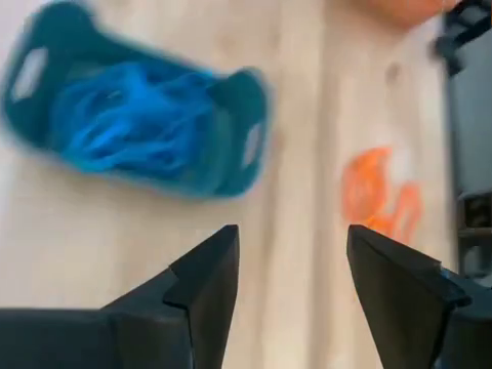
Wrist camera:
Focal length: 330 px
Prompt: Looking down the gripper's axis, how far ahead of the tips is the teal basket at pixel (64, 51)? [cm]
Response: 14.1 cm or so.

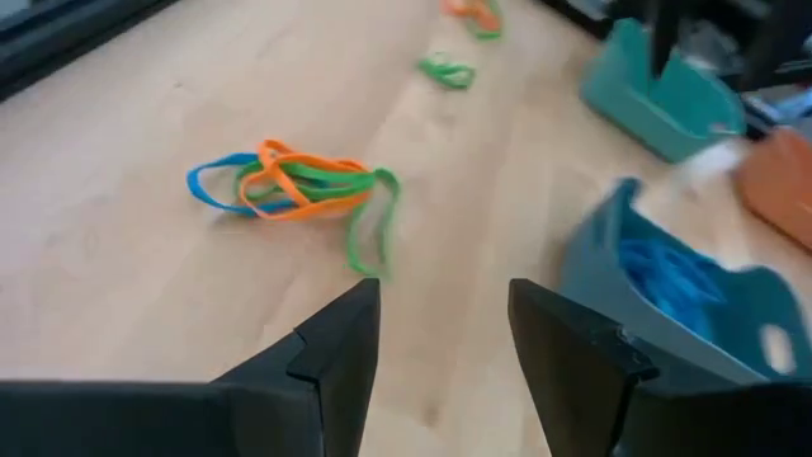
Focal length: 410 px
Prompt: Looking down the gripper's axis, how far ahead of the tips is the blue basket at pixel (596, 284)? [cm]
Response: 11.3 cm or so.

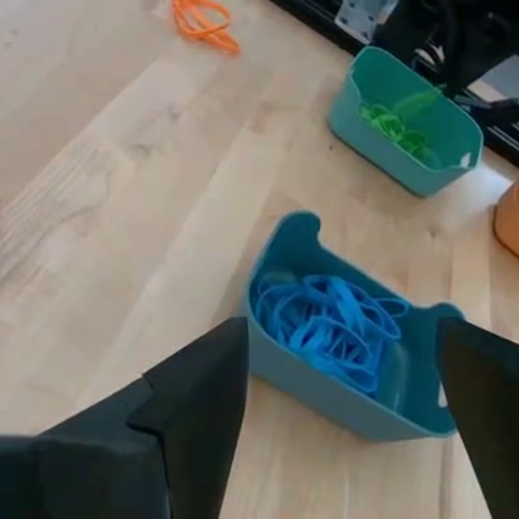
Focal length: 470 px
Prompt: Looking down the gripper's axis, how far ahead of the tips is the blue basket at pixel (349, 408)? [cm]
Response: 13.0 cm or so.

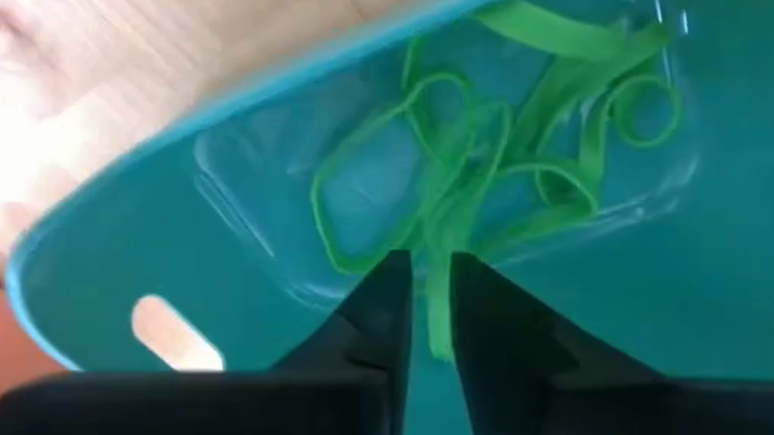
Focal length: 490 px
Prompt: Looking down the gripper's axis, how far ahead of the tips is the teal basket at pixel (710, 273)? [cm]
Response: 1.1 cm or so.

